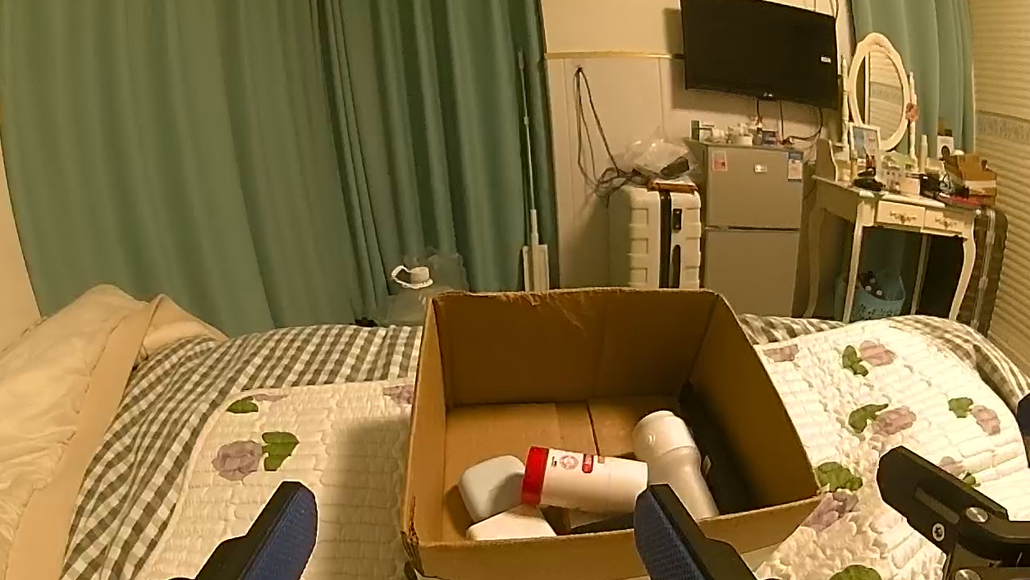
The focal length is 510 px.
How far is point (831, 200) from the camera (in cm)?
154.7
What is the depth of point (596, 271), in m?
2.123
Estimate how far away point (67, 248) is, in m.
0.773
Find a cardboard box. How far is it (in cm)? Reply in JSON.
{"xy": [516, 370], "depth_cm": 38.8}
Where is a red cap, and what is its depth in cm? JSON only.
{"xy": [534, 471], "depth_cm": 29.4}
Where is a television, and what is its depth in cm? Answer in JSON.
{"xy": [753, 48], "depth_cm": 150.6}
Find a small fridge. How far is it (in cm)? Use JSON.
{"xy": [748, 186], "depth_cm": 148.8}
